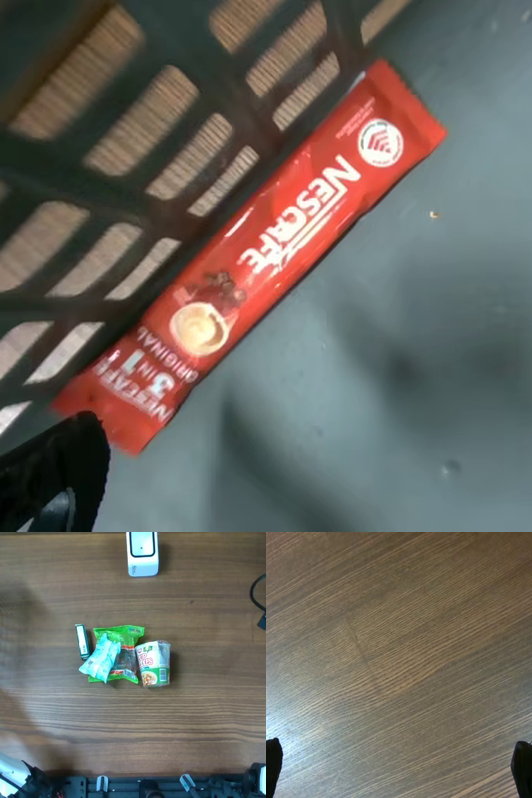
Determine, in the wrist camera frame, whether the TCP must shift up or down to point straight at the basket seen at (127, 180). Reply in plain English. Answer: Up, in its own frame.
Question for the scene: gripper goes 5.5 cm ahead in its facing direction — is the red Nescafe sachet seen at (260, 259) still beyond it? Answer yes or no. Answer: yes
Is the basket seen at (127, 180) rightward of where the gripper currently is? Answer yes or no. Answer: no
